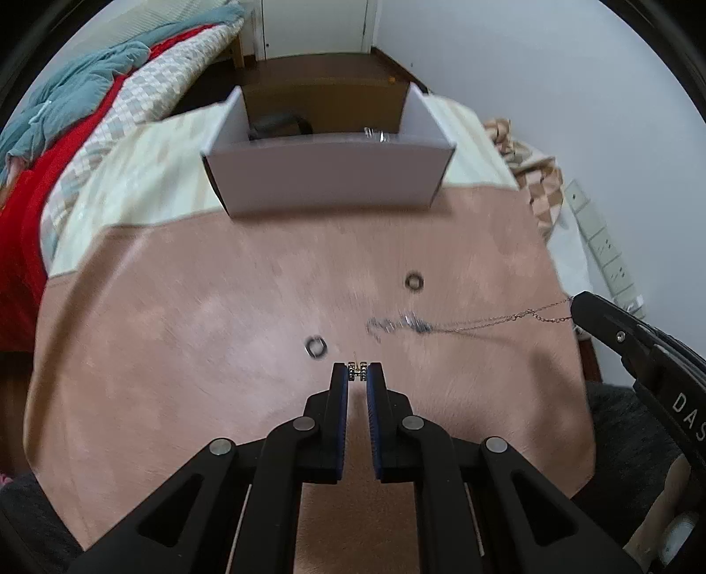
Input: Q: distance between the white cardboard box near (326, 177) and the pink suede mat near (185, 336)? (Unit: cm)
Output: About 15.5 centimetres
Input: Pick the nearer of the surface at (406, 462) and the surface at (266, 364).
Output: The surface at (406, 462)
Input: What depth does the camera see the surface at (200, 366) at? (Unit: cm)
Output: About 15.9 centimetres
Input: If I'm looking through this camera, how far away is the white cardboard box near (326, 177)? (Unit: cm)
Output: About 18.7 centimetres
Input: Is the surface at (186, 255) farther from the camera than the pink suede mat near (185, 336), or is it the other way around?
Output: The surface at (186, 255)
Input: How much depth separates the surface at (316, 436) from the surface at (351, 168)? (Unit: cm)
Output: About 10.4 centimetres
Input: Kindly provide the distance between the surface at (266, 364) and the surface at (200, 366). (Unit: cm)
Output: About 4.9 centimetres
